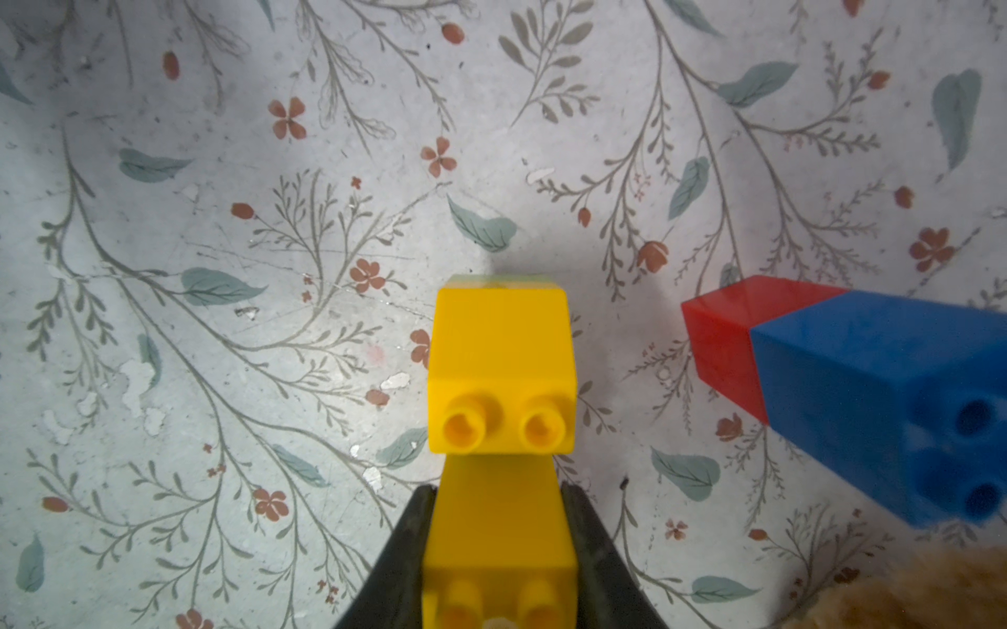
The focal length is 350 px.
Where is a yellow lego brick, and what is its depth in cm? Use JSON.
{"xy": [498, 557], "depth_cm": 7.2}
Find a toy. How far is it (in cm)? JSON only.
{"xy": [876, 378], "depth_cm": 6.8}
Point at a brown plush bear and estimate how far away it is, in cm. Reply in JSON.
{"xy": [918, 593], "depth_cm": 11.8}
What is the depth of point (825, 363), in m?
0.079
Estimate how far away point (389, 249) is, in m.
0.136
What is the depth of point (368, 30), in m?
0.122
